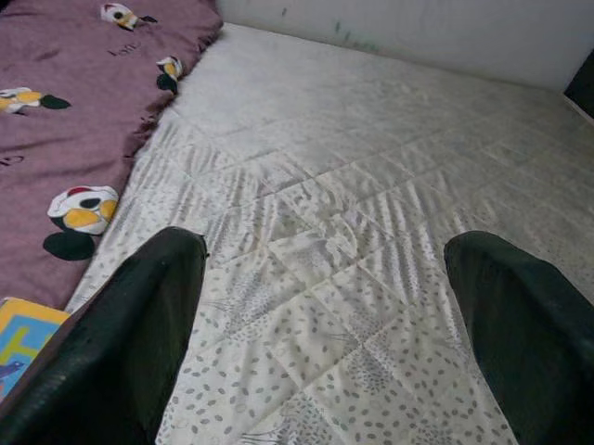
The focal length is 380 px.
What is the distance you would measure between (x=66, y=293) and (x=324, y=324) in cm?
30.1

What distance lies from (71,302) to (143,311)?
436 millimetres

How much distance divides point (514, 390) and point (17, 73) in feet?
3.031

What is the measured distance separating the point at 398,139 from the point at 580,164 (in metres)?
0.490

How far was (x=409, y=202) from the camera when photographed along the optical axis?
68.3 centimetres

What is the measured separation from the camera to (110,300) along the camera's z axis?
0.064m

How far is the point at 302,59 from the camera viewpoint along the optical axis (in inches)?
43.48

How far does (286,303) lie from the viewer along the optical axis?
47.4 cm

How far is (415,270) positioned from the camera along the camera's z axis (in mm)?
557

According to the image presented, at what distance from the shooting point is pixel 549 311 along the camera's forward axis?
0.064 meters

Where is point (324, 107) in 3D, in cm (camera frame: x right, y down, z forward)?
(6.5, -27.0, 90.2)

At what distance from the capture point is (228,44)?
42.75 inches

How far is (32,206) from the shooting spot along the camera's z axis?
49.0 cm

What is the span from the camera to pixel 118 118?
667 mm

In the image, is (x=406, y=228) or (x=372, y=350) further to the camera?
(x=406, y=228)

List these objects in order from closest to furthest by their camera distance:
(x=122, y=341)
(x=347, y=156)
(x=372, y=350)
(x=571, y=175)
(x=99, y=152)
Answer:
(x=122, y=341) → (x=372, y=350) → (x=99, y=152) → (x=347, y=156) → (x=571, y=175)

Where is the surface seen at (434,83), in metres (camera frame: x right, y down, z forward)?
(0.430, -0.424, 1.171)

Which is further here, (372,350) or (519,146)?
(519,146)

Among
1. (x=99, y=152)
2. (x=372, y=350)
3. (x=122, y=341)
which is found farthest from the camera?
(x=99, y=152)

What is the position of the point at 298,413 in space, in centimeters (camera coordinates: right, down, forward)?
(0.1, 19.5, 37.9)

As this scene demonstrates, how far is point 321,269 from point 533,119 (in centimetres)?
95.0

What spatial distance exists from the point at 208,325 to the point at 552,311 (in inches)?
16.16

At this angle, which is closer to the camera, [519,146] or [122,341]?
[122,341]
